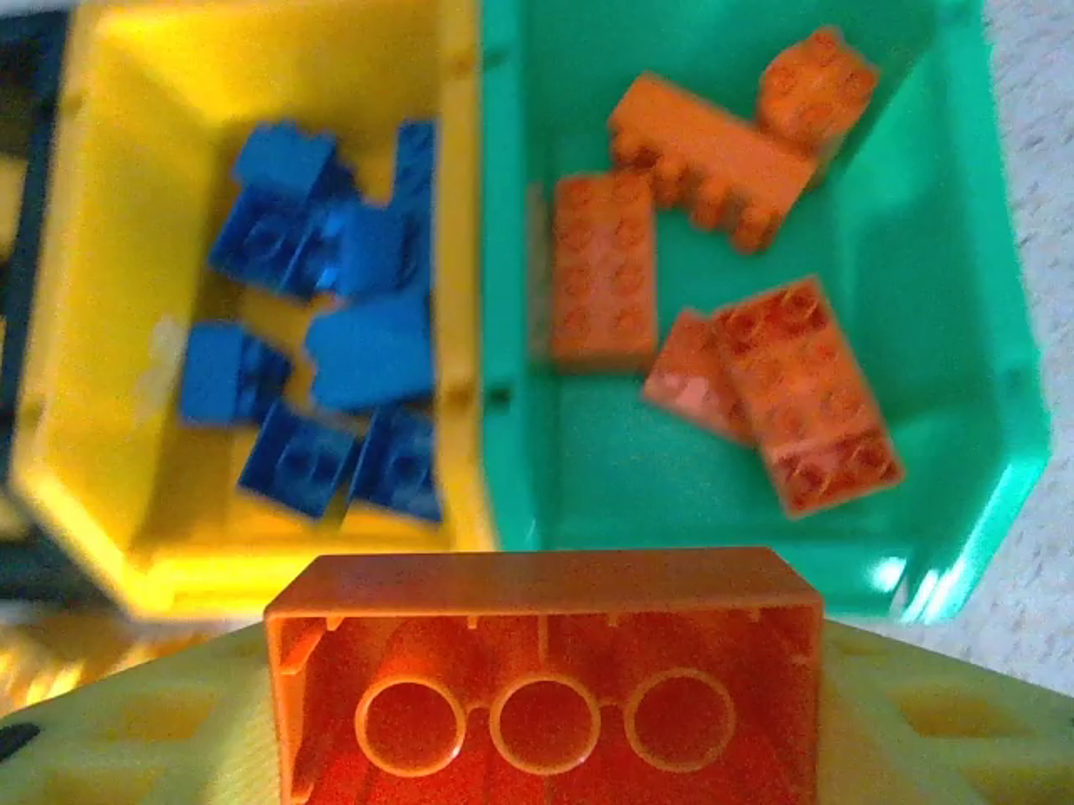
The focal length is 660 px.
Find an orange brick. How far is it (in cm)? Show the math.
Pixel: (606, 238)
Endpoints: (604, 175), (604, 369)
Apparent size = 369 - 175 = 194 px
True size ≈ 6.4 cm
Depth = focal length * true size / apparent size = 660 * 6.4 / 194 = 21.8 cm
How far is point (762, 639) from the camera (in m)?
0.076
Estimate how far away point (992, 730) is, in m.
0.068
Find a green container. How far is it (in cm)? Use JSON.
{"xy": [903, 233], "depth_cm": 17.8}
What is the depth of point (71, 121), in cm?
18.0
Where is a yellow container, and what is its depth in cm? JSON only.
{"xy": [170, 83], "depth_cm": 20.5}
